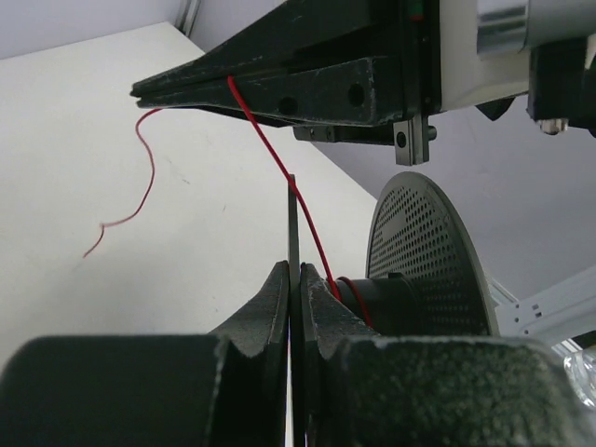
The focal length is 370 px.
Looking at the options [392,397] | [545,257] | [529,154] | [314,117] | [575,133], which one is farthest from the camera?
[545,257]

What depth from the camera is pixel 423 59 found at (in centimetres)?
12.6

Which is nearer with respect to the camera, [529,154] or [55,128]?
[55,128]

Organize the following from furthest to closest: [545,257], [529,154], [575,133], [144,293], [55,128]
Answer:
[545,257], [529,154], [575,133], [55,128], [144,293]

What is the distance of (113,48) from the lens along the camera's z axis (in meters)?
0.607

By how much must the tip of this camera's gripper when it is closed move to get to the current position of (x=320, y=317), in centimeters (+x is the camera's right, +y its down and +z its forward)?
(0.7, 0.4, -6.0)

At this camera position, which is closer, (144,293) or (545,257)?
(144,293)

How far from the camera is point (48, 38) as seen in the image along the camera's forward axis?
528mm

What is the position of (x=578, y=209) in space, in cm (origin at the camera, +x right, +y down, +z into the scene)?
(50.8, -3.7, 65.9)

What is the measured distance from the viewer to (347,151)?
2.555ft

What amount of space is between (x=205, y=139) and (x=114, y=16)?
0.256 m

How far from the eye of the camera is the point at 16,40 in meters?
0.489

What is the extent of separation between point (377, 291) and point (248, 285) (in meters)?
0.331

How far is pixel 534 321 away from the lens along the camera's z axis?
43.9 centimetres

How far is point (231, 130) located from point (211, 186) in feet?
0.472

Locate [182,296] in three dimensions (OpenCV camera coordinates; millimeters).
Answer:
(-143, 81, 441)

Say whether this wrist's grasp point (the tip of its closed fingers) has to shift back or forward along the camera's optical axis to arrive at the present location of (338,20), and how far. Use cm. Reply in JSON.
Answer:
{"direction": "back", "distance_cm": 2.2}

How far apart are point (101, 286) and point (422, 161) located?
0.381 m

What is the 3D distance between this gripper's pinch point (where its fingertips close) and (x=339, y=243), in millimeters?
491

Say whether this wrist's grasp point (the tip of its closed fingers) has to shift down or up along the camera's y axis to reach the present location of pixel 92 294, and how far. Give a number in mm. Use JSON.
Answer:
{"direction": "down", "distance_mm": 53}

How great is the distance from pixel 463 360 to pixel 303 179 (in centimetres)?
65.8

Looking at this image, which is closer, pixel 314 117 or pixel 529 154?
pixel 314 117

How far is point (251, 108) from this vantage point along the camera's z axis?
0.520 ft

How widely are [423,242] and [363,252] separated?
0.495m

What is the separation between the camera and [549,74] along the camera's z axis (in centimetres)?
8.3

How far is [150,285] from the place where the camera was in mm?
430

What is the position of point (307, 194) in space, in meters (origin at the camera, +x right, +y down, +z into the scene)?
(0.013, -0.064, 0.664)
